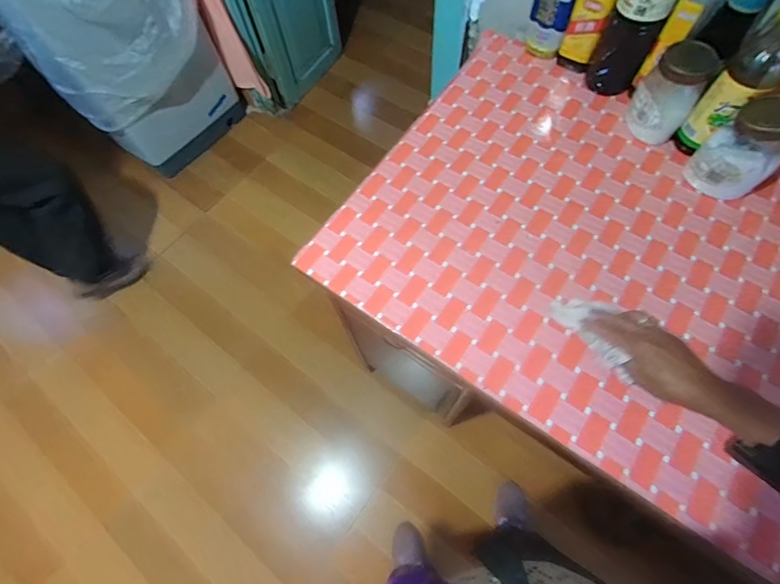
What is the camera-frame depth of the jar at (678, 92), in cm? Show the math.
Edges: (704, 43), (635, 138)
Actual size across the line of sight: about 18.6 cm
Apparent size = sqrt((704 - 635)^2 + (138 - 43)^2) = 117 px
Focal length: about 400 px
Distance = focal length * actual size / apparent size = 400 * 18.6 / 117 = 63.6 cm
